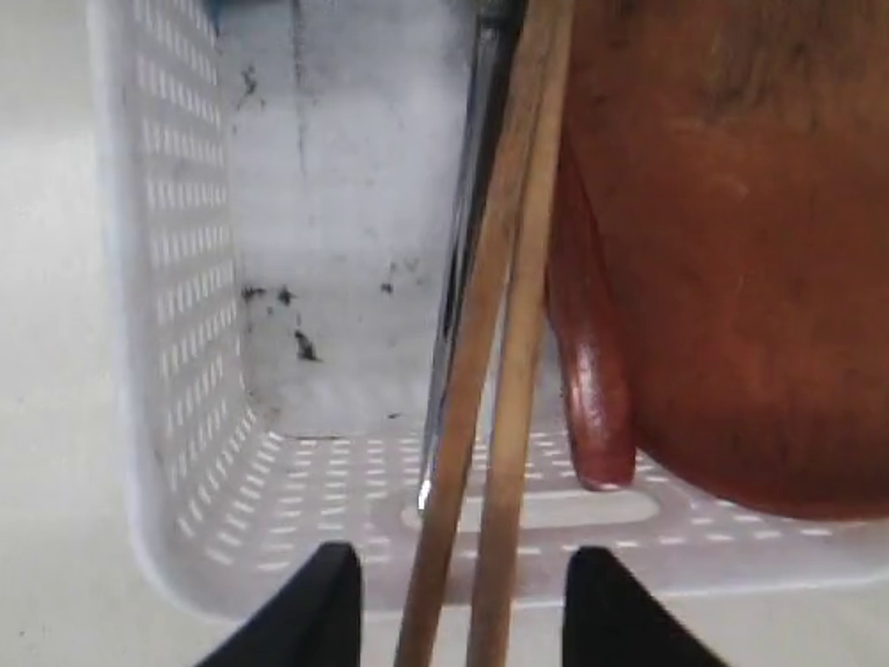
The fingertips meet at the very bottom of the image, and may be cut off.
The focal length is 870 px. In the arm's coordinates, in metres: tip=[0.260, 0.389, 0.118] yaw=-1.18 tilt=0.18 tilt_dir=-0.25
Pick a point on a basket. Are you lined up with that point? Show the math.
Basket: at (279, 151)
Where the gripper would land: (386, 420)
Gap right in the image ≈ -0.028 m
Gap up in the image ≈ 0.071 m
Image right, in the arm's axes = (cos(yaw), sin(yaw)) = (cos(-1.18), sin(-1.18)) = (0.381, -0.925)
Image up, in the arm's axes = (-sin(yaw), cos(yaw)) = (0.925, 0.381)
Move = gap right * image right + gap up * image up = -0.028 * (0.381, -0.925) + 0.071 * (0.925, 0.381) = (0.055, 0.053) m
New position = tip + move = (0.260, 0.389) + (0.055, 0.053) = (0.315, 0.442) m
Length of the move = sqrt(0.055^2 + 0.053^2) = 0.076 m
Lined up (within 0.02 m)? 0.076 >= 0.02, so no
